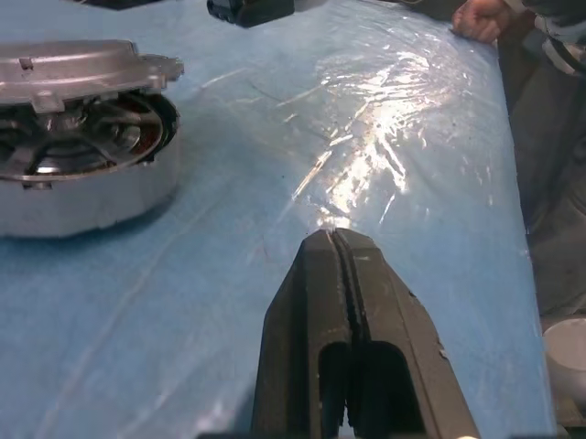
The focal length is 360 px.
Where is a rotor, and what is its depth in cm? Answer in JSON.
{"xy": [82, 143], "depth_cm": 13.4}
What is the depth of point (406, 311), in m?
0.07
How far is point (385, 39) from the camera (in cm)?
46.2
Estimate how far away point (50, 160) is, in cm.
12.7
